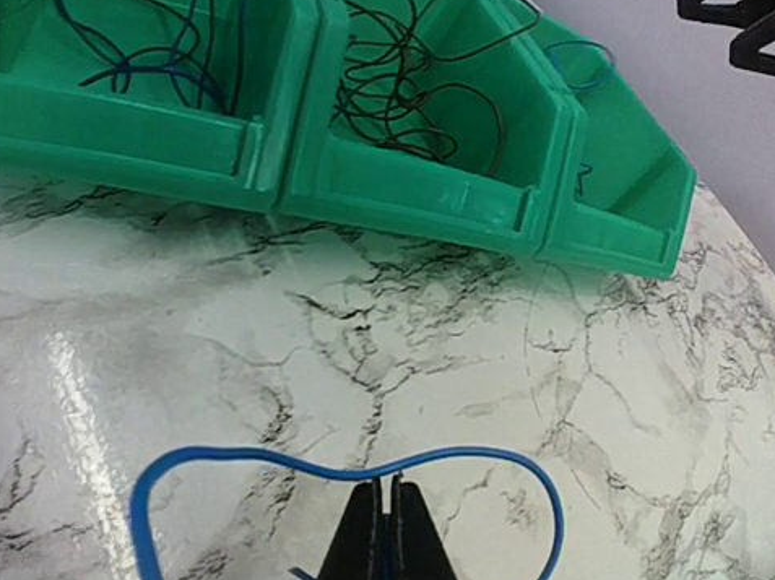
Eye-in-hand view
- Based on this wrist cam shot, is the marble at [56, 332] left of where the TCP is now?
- Yes.
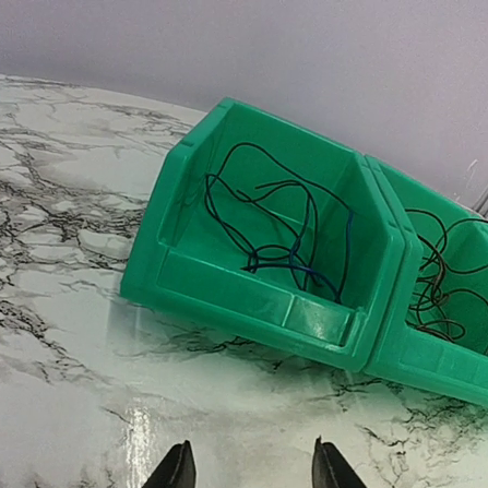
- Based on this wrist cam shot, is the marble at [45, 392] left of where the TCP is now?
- Yes.
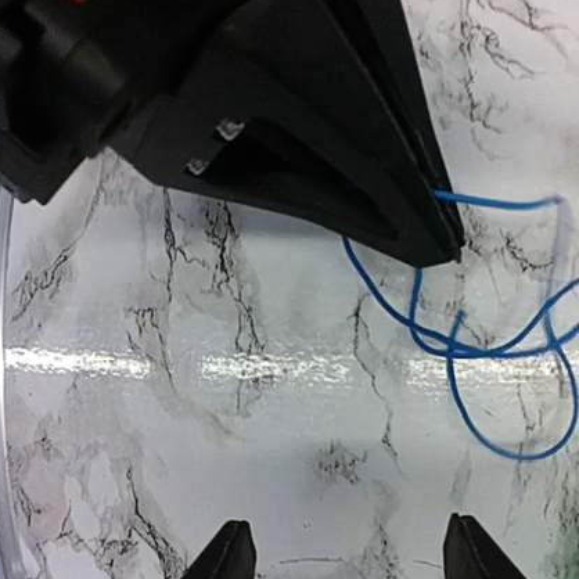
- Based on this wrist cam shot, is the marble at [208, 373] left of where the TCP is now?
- Yes.
